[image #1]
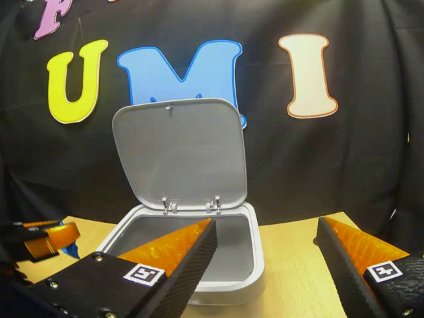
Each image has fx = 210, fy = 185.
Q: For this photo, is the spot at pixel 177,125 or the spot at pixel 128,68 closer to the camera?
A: Checking the spot at pixel 177,125 against the spot at pixel 128,68, the one with less depth is the spot at pixel 177,125.
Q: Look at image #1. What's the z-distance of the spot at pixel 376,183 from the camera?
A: The scene depth at the spot at pixel 376,183 is 57.7 centimetres.
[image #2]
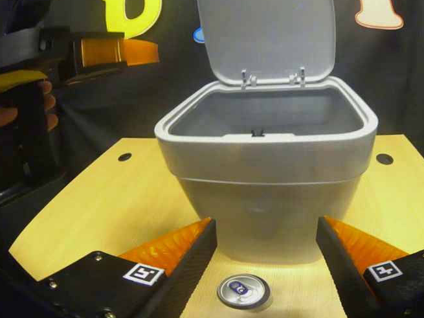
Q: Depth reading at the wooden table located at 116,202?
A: From where the picture was taken, the wooden table located at 116,202 is about 48.9 centimetres away.
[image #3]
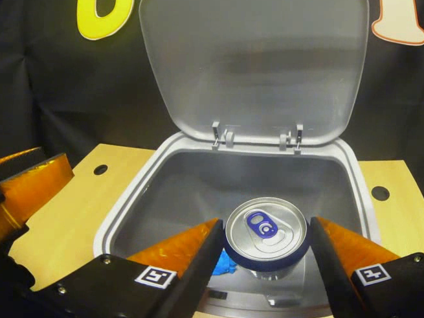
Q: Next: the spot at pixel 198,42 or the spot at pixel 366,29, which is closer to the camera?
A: In the depth comparison of the spot at pixel 198,42 and the spot at pixel 366,29, the closer one is the spot at pixel 366,29.
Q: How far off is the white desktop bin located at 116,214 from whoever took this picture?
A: The white desktop bin located at 116,214 has a depth from the camera of 15.7 centimetres.
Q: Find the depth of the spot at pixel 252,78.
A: The distance from the camera to the spot at pixel 252,78 is 15.9 centimetres.
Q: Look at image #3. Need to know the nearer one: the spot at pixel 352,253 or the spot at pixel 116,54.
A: Comparing how far the spot at pixel 352,253 and the spot at pixel 116,54 are from the camera, the nearer is the spot at pixel 352,253.
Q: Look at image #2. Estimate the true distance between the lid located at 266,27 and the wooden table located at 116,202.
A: Measured point to point, the lid located at 266,27 and the wooden table located at 116,202 are 52.8 centimetres apart.
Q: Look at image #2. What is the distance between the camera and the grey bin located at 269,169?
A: The grey bin located at 269,169 sits 14.0 centimetres from the camera.
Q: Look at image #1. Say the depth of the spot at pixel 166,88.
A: Measured from the camera, the spot at pixel 166,88 is 51.6 centimetres away.
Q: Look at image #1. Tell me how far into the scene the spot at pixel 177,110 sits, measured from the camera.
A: The depth of the spot at pixel 177,110 is 26.1 centimetres.
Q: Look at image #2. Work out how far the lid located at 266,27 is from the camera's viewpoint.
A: The lid located at 266,27 sits 21.7 centimetres from the camera.
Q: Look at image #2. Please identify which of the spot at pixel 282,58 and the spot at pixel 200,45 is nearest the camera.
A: In the comparison between the spot at pixel 282,58 and the spot at pixel 200,45, the closer to the camera is the spot at pixel 282,58.
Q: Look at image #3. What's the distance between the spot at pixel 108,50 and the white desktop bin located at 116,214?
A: From the spot at pixel 108,50 to the white desktop bin located at 116,214 it is 50.0 centimetres.
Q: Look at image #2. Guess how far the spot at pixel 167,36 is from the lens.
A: From where the picture was taken, the spot at pixel 167,36 is about 49.5 centimetres away.
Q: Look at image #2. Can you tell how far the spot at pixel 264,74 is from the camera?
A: Looking through the camera, the spot at pixel 264,74 is about 27.2 centimetres away.
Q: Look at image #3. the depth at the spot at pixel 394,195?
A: The scene depth at the spot at pixel 394,195 is 37.7 centimetres.
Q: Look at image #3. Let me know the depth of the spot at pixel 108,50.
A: The camera is separated from the spot at pixel 108,50 by 43.2 centimetres.
